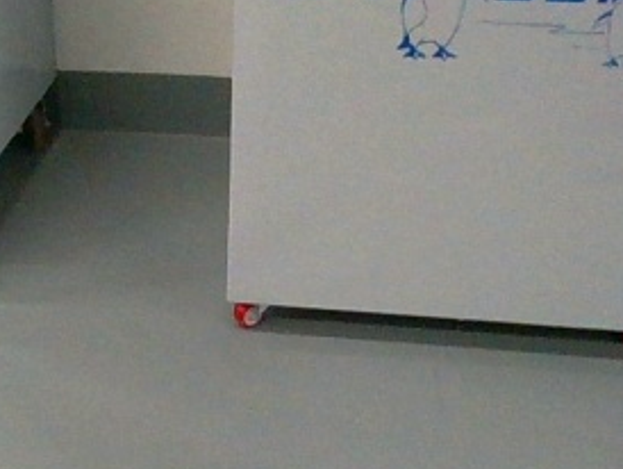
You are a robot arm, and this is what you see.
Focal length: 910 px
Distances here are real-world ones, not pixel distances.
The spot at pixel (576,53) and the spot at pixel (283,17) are 24.4cm apart.
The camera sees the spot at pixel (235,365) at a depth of 92.5cm.
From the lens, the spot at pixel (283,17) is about 77.4cm away.
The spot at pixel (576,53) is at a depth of 78.9cm.
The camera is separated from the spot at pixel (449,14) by 77.4cm.
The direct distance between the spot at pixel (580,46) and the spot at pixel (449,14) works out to 11.2cm.
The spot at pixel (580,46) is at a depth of 78.6cm.
